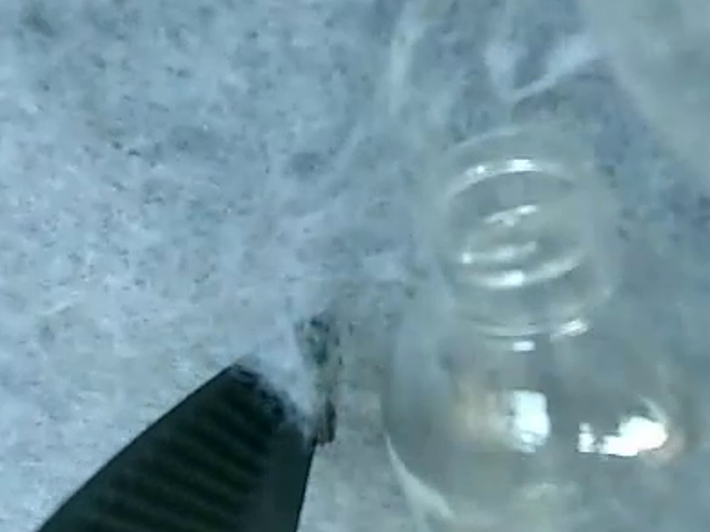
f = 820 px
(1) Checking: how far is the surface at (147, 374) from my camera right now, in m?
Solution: 0.153 m
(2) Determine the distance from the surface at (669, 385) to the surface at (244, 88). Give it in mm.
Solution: 69 mm
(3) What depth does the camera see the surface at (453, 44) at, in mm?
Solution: 93 mm
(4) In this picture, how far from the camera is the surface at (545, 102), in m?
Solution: 0.094 m
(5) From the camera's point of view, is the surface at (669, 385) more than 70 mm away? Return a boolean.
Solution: true
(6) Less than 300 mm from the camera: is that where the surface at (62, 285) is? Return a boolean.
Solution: true
